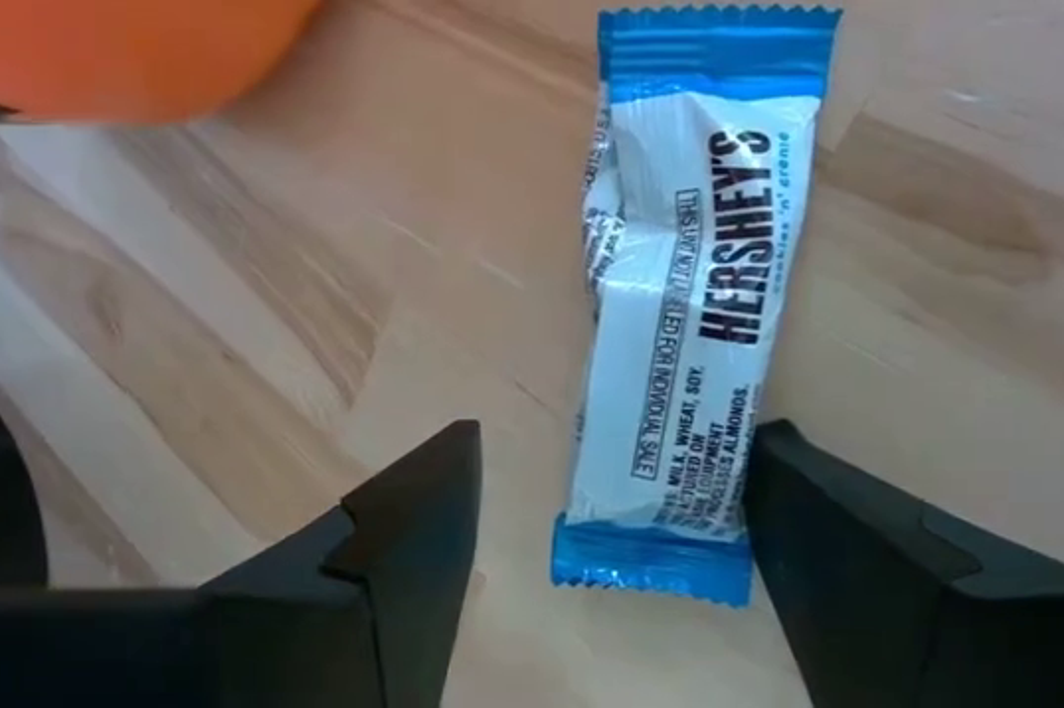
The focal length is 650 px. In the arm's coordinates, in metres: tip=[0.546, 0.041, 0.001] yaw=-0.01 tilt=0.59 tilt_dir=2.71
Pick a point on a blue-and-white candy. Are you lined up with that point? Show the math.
Blue-and-white candy: at (679, 311)
Going straight down, the gripper lands at: (628, 459)
Gap right in the picture ≈ 0.014 m
Gap up in the picture ≈ 0.026 m
Picture right, in the arm's axes = (cos(yaw), sin(yaw)) = (cos(-0.01), sin(-0.01)) = (1.000, -0.010)
Picture up, in the arm's axes = (-sin(yaw), cos(yaw)) = (0.010, 1.000)
Move = gap right × picture right + gap up × picture up = 0.014 × (1.000, -0.010) + 0.026 × (0.010, 1.000) = (0.014, 0.026) m
New position = tip + move = (0.546, 0.041) + (0.014, 0.026) = (0.560, 0.067) m
Length of the move = √(0.014² + 0.026²) = 0.030 m
Lined up (within 0.02 m)? 0.030 ≥ 0.02, so no
